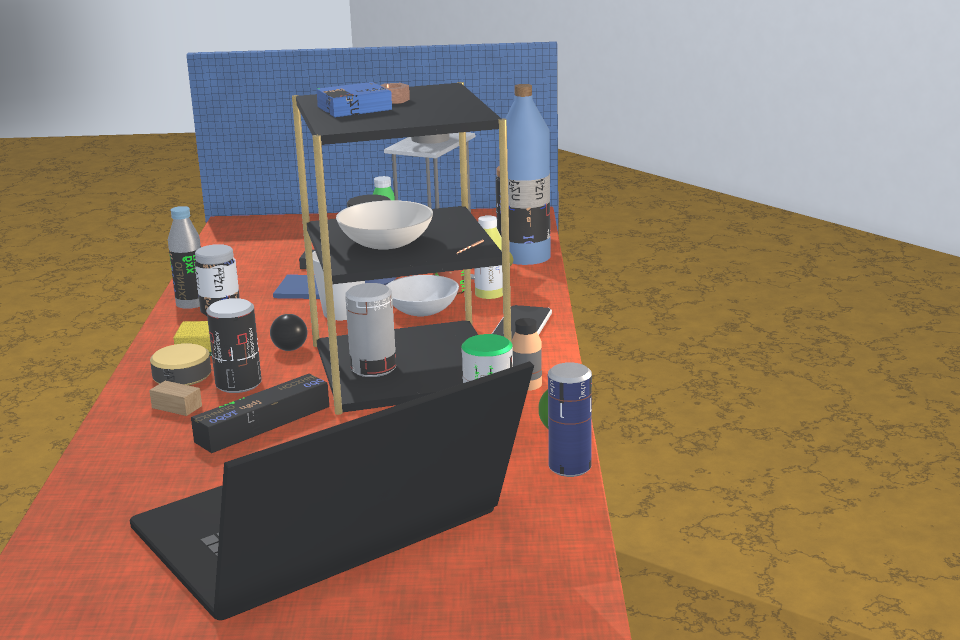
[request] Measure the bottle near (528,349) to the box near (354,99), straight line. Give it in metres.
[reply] ~0.42 m
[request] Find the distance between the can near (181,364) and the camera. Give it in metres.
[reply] ~1.85 m
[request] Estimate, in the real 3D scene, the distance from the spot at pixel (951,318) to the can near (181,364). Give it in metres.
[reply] ~2.86 m
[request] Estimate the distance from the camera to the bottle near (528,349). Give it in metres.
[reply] ~1.79 m
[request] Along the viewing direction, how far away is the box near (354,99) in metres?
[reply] ~1.71 m
